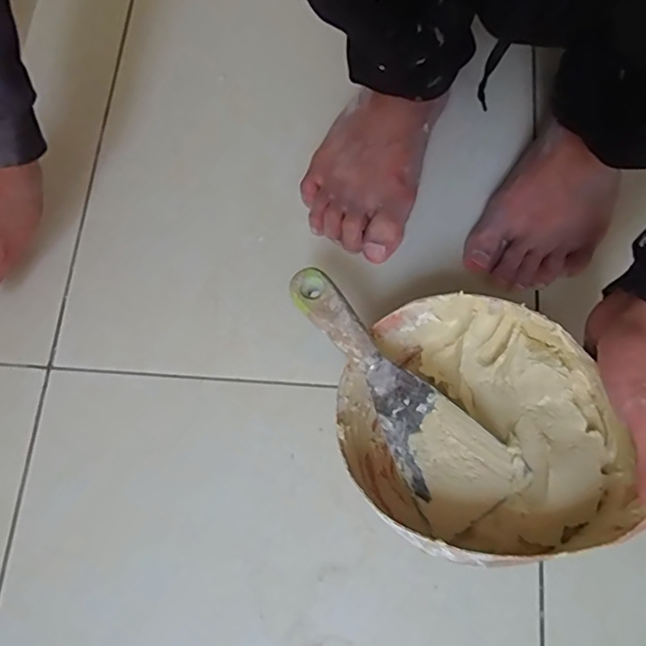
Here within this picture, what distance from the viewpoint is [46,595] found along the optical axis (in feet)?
1.319

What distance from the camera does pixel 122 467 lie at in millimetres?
427

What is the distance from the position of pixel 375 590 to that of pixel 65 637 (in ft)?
0.749

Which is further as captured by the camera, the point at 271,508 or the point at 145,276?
the point at 145,276

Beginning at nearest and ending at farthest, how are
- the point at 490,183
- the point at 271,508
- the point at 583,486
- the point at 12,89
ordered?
the point at 583,486, the point at 12,89, the point at 271,508, the point at 490,183

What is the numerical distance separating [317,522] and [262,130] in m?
0.356

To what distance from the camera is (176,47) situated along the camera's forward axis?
559mm

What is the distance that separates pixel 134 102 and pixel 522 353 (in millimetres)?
434

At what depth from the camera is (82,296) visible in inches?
18.87

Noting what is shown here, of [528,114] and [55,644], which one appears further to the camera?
[528,114]

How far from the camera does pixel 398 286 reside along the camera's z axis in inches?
18.02

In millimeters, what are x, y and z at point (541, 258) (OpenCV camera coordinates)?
(187, -54, 438)

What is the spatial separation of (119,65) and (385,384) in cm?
42.6

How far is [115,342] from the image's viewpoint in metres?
0.463

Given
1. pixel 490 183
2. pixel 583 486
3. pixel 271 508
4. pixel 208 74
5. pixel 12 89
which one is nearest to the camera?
pixel 583 486

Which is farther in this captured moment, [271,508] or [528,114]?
[528,114]

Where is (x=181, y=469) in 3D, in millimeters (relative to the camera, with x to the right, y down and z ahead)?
(-110, 116, 427)

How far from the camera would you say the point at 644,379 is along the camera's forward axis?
26.0 centimetres

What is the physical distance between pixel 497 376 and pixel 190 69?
0.420 metres

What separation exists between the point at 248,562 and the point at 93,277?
0.903 ft

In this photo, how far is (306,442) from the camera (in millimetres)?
425

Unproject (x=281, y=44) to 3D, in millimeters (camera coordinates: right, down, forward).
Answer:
(-37, -270, 542)

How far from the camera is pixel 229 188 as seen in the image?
1.660 ft
